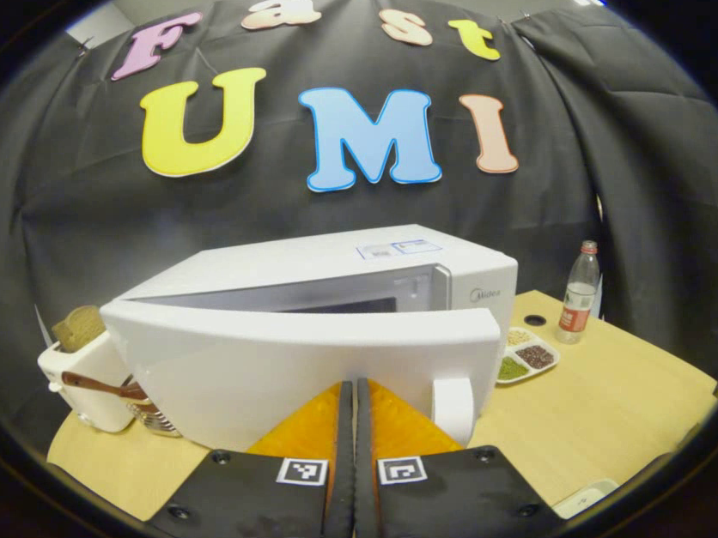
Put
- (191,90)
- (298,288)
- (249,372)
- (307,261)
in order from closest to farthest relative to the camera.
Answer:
(249,372) < (298,288) < (307,261) < (191,90)

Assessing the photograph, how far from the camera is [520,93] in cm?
66.9

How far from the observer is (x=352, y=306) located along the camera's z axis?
0.251 metres

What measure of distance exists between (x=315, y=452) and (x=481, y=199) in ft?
2.587

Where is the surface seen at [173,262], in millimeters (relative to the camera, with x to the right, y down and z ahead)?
(-457, -13, 563)

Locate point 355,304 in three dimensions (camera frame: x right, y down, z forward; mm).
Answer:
(-3, 37, 251)

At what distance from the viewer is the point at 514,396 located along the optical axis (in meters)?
0.353

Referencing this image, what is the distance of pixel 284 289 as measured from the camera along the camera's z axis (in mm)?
235

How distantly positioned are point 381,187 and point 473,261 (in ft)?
1.537

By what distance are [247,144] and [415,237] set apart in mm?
480

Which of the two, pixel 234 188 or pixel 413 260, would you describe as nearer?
pixel 413 260

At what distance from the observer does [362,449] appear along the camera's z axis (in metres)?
0.079

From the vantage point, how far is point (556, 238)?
76.0 centimetres

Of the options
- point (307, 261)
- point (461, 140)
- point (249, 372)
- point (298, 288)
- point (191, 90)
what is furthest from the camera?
point (461, 140)

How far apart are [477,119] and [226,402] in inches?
36.58

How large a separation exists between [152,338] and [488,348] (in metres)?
0.228

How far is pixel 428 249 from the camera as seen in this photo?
11.98 inches

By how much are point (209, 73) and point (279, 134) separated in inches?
12.60

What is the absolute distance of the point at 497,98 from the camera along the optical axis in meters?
0.668

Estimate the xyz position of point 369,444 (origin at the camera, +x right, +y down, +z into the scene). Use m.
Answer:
(0.004, 0.074, 0.083)

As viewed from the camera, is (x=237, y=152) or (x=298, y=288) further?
(x=237, y=152)

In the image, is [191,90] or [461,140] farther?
[461,140]

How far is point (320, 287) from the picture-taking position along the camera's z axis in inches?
9.43
